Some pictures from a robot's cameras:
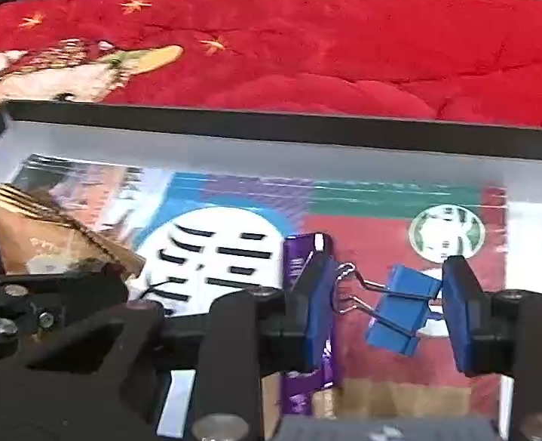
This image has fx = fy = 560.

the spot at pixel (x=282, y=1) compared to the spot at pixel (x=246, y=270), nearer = spot at pixel (x=246, y=270)
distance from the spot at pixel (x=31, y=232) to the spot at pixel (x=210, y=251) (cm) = 8.3
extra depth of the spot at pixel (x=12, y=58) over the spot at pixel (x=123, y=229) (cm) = 18.7
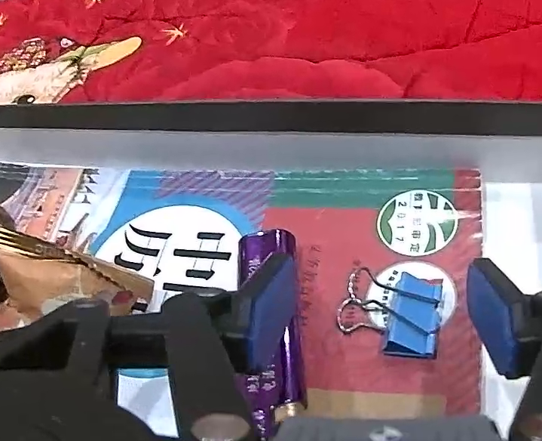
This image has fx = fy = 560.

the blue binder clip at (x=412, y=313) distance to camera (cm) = 17.9
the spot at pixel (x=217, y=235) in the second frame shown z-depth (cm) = 22.5
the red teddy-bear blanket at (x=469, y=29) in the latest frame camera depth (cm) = 28.9
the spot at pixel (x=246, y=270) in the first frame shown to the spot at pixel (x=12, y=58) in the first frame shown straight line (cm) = 34.8
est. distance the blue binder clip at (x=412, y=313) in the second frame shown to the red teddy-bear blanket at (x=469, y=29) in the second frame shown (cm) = 18.8
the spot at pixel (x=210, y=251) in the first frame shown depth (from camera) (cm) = 24.1
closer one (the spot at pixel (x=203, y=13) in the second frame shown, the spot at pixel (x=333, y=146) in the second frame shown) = spot at pixel (x=333, y=146) in the second frame shown
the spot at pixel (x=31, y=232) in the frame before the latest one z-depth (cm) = 18.2
